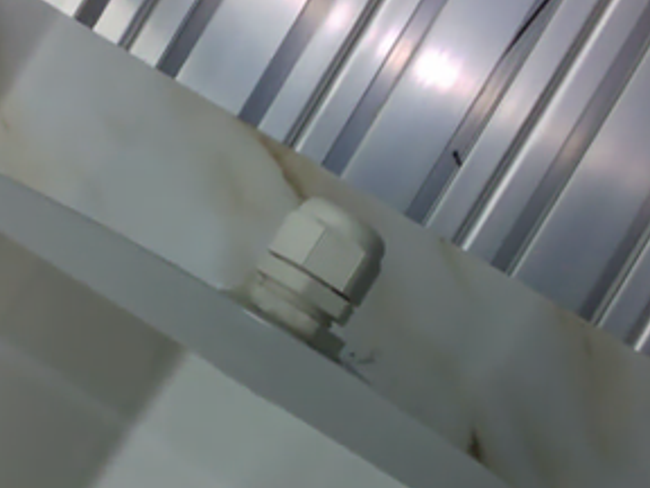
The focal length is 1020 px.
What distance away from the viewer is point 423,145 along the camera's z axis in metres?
0.427

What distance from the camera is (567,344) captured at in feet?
1.397

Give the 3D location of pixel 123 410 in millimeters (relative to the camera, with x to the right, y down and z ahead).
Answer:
(-61, 50, 302)

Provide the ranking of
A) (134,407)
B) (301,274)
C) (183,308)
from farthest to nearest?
1. (134,407)
2. (301,274)
3. (183,308)

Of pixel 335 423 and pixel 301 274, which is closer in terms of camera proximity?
pixel 335 423

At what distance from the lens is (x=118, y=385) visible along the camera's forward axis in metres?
0.302

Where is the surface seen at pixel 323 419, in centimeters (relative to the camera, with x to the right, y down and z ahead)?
(0.0, 3.9, 22.9)

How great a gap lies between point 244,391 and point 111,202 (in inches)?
5.32

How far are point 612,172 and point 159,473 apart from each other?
0.765 ft

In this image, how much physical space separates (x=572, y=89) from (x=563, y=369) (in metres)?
0.113

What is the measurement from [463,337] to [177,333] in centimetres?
21.5

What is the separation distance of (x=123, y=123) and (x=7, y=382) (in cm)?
14.6

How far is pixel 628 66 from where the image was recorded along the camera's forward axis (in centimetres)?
43.8

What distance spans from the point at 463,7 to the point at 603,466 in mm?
193

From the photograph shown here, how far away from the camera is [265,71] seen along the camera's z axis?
0.421m

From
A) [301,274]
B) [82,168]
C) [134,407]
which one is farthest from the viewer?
[82,168]

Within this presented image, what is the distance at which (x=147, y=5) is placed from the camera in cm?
41.7

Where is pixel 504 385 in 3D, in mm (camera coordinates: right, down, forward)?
(71, 57, 422)

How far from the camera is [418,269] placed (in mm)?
421

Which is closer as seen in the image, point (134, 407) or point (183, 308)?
point (183, 308)

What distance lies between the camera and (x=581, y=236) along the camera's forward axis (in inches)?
17.01

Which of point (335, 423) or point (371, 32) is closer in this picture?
point (335, 423)

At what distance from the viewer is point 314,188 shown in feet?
1.370
